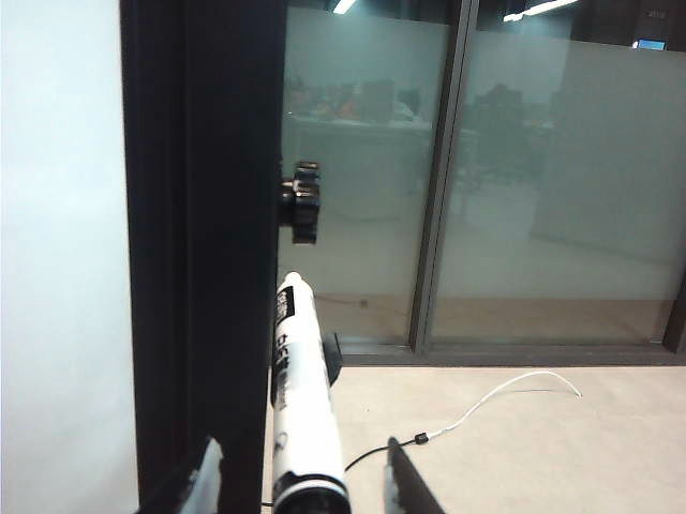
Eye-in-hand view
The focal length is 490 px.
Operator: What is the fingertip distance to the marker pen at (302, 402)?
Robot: 2.1 centimetres away.
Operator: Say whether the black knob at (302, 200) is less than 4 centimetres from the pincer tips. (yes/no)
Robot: No
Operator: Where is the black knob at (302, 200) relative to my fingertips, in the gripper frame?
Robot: It's 0.4 centimetres to the left, 2.9 centimetres up and 4.9 centimetres forward.
